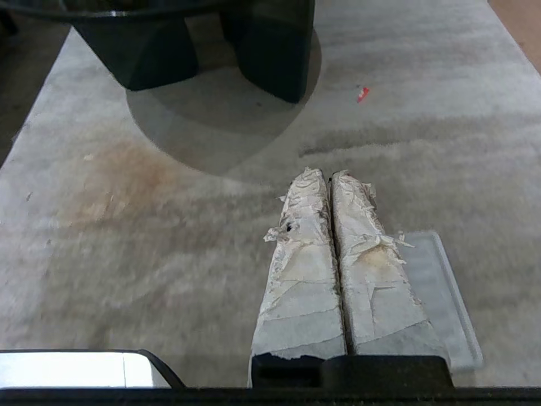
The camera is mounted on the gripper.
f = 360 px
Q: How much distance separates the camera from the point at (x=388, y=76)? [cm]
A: 103.3 centimetres from the camera.
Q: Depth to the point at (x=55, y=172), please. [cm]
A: Roughly 97.3 centimetres from the viewpoint.
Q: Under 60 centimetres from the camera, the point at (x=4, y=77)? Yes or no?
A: no
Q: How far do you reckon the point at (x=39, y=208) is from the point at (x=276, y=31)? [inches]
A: 27.9 inches
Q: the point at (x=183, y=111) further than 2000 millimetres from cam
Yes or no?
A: no
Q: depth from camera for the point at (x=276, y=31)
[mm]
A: Its depth is about 833 millimetres.
